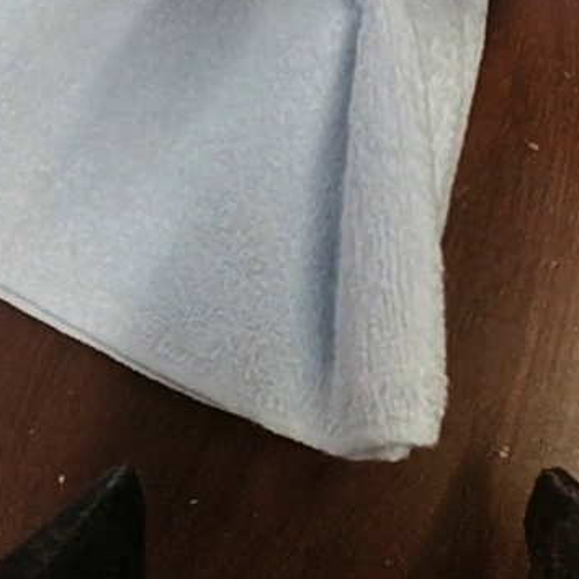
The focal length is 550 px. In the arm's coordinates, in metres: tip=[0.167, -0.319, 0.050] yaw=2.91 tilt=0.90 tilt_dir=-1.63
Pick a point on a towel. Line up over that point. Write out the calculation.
Towel: at (179, 133)
Where the gripper would land: (366, 497)
Gap right in the image ≈ -0.056 m
Gap up in the image ≈ 0.106 m
Image right, in the arm's axes = (cos(yaw), sin(yaw)) = (cos(2.91), sin(2.91)) = (-0.973, 0.230)
Image up, in the arm's axes = (-sin(yaw), cos(yaw)) = (-0.230, -0.973)
Move = gap right * image right + gap up * image up = -0.056 * (-0.973, 0.230) + 0.106 * (-0.230, -0.973) = (0.030, -0.116) m
New position = tip + move = (0.167, -0.319) + (0.030, -0.116) = (0.197, -0.435) m
Distance to move = sqrt(0.030^2 + (-0.116)^2) = 0.120 m
Lined up before moving (within 0.02 m)? 0.120 >= 0.02, so no
